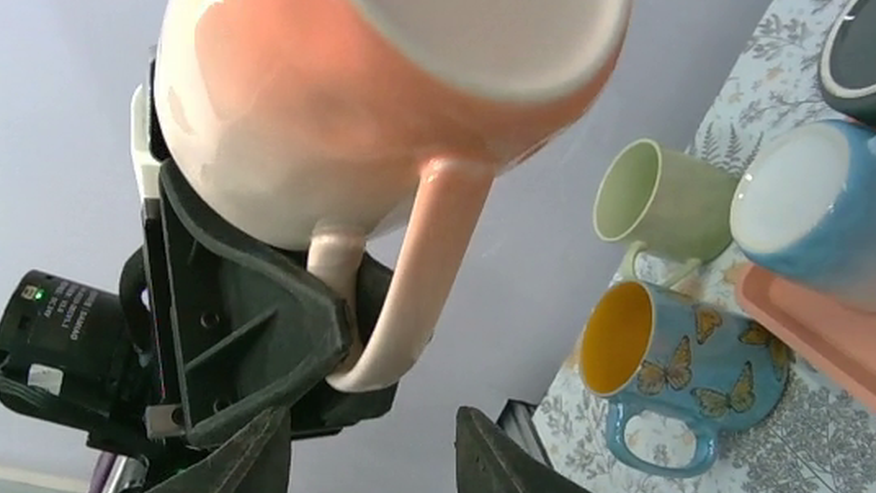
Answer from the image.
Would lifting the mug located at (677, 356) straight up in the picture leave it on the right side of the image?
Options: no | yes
yes
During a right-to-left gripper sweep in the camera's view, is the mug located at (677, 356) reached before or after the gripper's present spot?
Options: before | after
before
